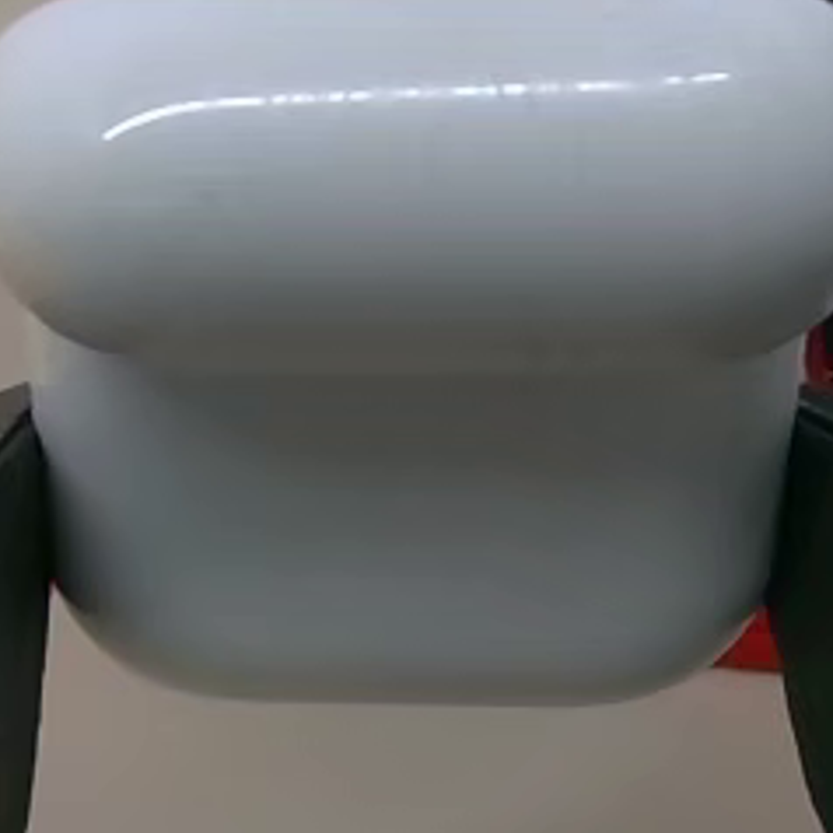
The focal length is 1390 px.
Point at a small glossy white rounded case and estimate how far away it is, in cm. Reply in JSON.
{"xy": [425, 292], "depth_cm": 7.5}
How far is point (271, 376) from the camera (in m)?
0.084
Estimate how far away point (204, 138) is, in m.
0.074
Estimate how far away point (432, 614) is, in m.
0.091
